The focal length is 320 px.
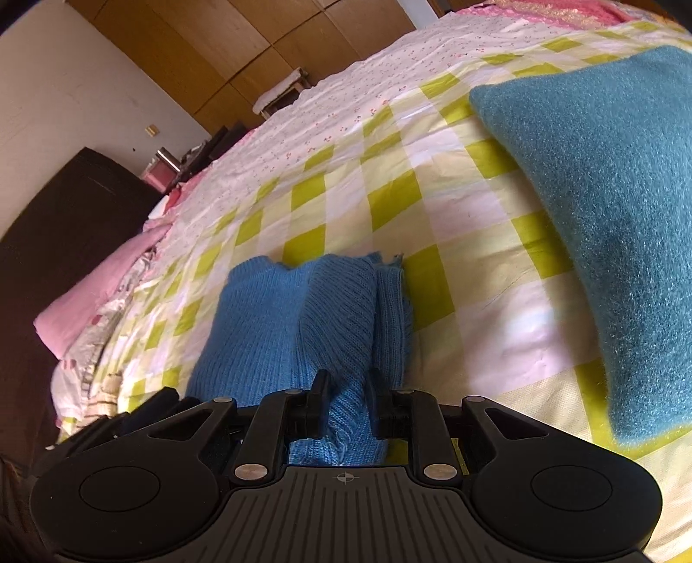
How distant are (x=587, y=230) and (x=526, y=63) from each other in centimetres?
35.4

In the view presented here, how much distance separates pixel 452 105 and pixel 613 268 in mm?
315

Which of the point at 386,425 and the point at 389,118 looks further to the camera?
the point at 389,118

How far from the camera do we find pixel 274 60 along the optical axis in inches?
66.64

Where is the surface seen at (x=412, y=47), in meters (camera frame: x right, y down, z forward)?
(0.155, -0.593, 0.580)

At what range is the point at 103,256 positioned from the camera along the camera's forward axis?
1104mm

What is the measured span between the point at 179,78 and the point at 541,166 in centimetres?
258.4

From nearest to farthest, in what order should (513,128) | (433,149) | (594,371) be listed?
1. (594,371)
2. (513,128)
3. (433,149)

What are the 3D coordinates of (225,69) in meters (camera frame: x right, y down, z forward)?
(-0.840, -1.595, 1.719)

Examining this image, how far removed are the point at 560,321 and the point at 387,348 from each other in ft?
0.318

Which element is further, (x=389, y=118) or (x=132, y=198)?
(x=132, y=198)

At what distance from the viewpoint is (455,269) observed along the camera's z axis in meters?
0.201

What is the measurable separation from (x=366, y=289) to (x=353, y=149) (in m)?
0.334

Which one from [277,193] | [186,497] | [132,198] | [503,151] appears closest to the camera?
[186,497]

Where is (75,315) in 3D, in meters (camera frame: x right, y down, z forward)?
(-0.916, 0.055, 0.807)

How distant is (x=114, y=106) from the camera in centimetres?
139.1

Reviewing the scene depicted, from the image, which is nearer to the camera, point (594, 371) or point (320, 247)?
point (594, 371)

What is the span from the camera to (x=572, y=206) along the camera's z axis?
11.9 centimetres

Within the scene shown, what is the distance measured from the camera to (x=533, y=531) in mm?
37

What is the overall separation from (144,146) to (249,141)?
1163 mm

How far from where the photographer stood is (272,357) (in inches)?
6.20

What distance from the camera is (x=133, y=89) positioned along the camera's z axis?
5.071 feet

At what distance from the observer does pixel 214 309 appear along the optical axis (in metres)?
0.390
